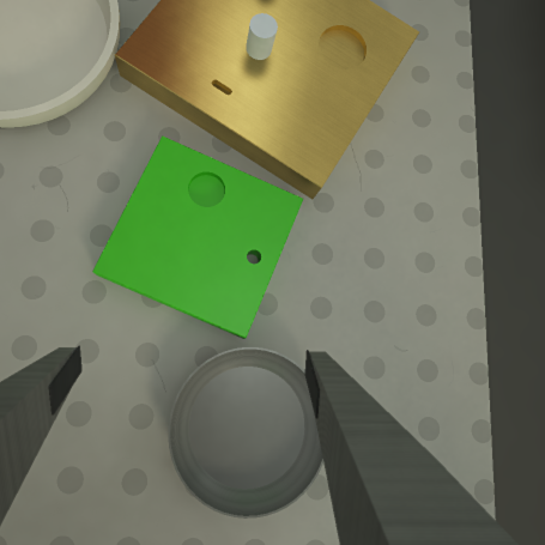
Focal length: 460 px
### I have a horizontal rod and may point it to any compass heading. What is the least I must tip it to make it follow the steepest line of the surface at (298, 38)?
about 0 deg

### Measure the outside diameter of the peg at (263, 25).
about 0.6 inches

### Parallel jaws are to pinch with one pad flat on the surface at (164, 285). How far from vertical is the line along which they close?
about 0 deg

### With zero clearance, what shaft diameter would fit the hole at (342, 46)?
about 1.3 inches

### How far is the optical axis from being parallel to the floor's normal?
about 14 deg

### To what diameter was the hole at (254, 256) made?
about 0.3 inches

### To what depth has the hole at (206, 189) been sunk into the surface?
about 0.2 inches

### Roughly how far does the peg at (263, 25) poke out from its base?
about 0.8 inches

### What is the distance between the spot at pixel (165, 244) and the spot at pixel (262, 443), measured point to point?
about 4.9 inches

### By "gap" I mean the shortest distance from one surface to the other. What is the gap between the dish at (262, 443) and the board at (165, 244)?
about 0.2 inches

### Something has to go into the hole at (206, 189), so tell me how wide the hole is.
about 0.9 inches

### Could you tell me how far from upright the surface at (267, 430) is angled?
about 90 deg

